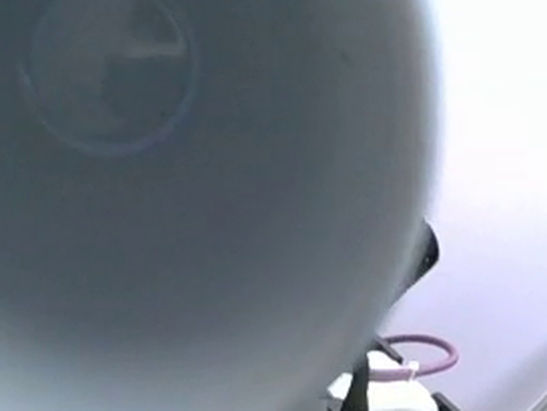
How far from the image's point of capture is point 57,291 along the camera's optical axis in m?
0.098

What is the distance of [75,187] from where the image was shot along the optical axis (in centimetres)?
10.5

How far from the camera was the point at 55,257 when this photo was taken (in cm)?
10.0

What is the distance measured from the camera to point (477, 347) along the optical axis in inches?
33.81

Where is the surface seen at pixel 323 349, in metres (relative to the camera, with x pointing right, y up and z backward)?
(0.005, -0.015, -0.083)

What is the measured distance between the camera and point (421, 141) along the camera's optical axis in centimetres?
8.0

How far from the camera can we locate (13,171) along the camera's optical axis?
0.337 feet

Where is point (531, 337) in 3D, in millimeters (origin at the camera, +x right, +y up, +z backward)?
(277, -144, -867)

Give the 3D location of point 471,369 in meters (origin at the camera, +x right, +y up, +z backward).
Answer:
(0.213, -0.178, -0.858)

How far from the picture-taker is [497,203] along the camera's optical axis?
0.858 m

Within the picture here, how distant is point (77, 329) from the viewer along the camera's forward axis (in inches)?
3.75

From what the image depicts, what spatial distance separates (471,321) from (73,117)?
80.0cm

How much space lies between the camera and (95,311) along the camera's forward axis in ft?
0.318
